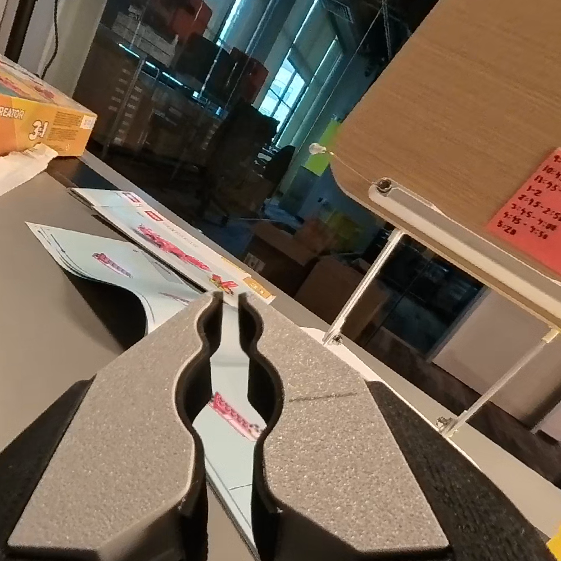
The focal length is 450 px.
Question: What's the depth of pixel [37, 243] in this frame? No need to be exact.
Answer: 1 ft

